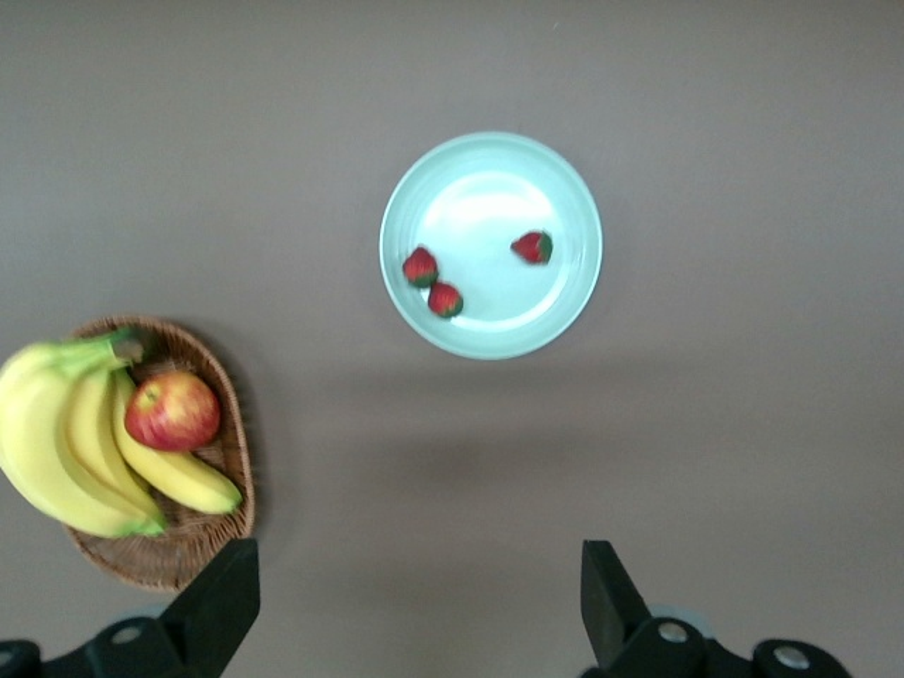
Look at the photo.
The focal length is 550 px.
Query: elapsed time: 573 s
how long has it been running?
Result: 573 s
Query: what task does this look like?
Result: probably sorting or moving fruit
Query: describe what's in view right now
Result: A wicker basket with bananas and an apple sits at the left on a plain grey surface, and a light turquoise plate with three strawberries is near the upper middle. Two black gripper fingers show at the bottom edge.
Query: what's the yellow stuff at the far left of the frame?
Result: a bunch of bananas
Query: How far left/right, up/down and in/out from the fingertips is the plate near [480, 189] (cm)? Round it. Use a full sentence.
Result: My fingers reach the plate near [480, 189] once I move 3 cm to the right, 17 cm up and 35 cm forward.
